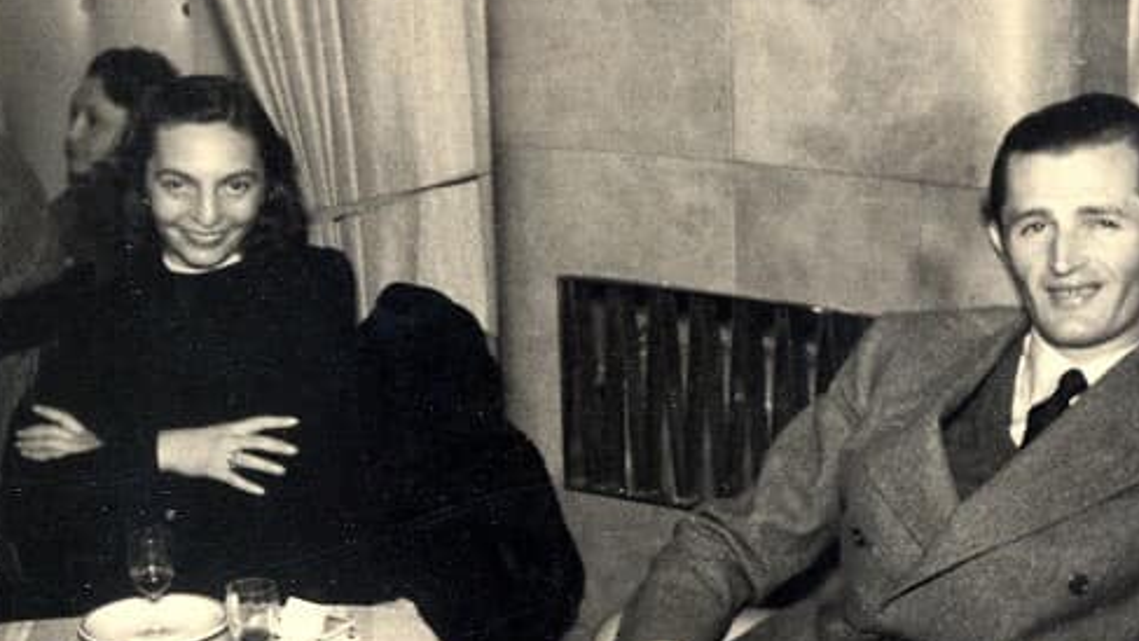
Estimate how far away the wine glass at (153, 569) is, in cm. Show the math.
Edge pixels: (150, 521), (150, 605)
Real size ≈ 11.0 cm
Size in the image = 605 − 521 = 84 px
Focal length ≈ 1780 px
Depth = focal length × real size ÷ size in the image = 1780 × 11.0 ÷ 84 = 233.1 cm
